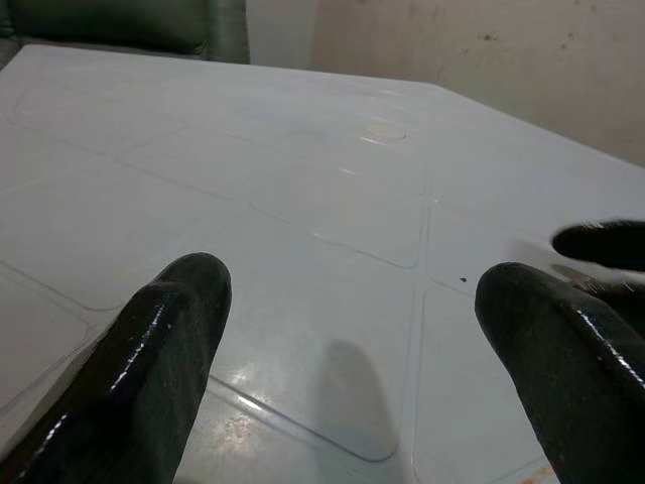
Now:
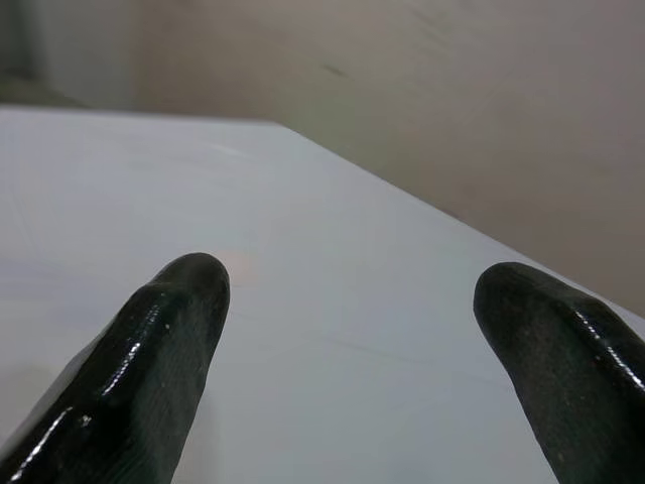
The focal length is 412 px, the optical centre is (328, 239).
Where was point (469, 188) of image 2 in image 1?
[614, 136]
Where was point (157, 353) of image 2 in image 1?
on the gripper
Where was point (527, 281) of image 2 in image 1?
on the gripper
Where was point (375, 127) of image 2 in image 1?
[516, 87]
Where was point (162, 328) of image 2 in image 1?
on the gripper
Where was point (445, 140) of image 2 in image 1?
[590, 90]
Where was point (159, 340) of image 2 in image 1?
on the gripper
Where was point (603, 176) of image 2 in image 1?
out of view
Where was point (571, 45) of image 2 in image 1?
out of view
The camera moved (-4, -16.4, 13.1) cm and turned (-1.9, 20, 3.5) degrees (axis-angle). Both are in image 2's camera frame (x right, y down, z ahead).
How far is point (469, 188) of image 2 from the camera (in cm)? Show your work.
Match in image 1: (614, 136)
Lens distortion: small
Corrected for the turn = (614, 136) rotated by (1.9, -20, -3.5) degrees = (432, 127)
Disparity in y = 127 - 188 = -61 px
Pixels from centre = 127 - 239 = -112 px
Depth = (focal length * move down - pixels from centre * move ahead) / disparity = (412 * (-16.4) - (-112) * 13.1) / (-61) = (-6756.8 - (-1467.2)) / (-61) = -5289.6 / (-61) = 86.7 cm
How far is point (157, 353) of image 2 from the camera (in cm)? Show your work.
Match in image 1: it moves with the camera, so can't triangulate
Depth by eye ~ 6.3 cm
